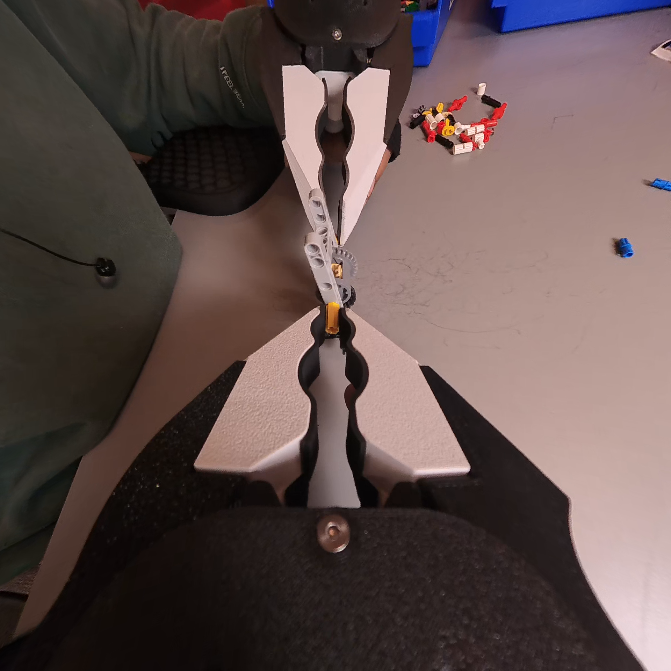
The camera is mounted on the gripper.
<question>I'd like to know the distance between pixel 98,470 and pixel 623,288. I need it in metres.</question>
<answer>About 0.374 metres.</answer>
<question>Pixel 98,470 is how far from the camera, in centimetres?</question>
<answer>About 19.3 centimetres.</answer>
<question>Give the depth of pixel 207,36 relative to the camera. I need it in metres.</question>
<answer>About 0.275 metres.</answer>
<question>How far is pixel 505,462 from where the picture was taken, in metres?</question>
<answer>About 0.065 metres.</answer>
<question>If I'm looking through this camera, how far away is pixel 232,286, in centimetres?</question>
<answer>About 24.8 centimetres.</answer>
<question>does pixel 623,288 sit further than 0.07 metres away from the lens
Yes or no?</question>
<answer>Yes.</answer>
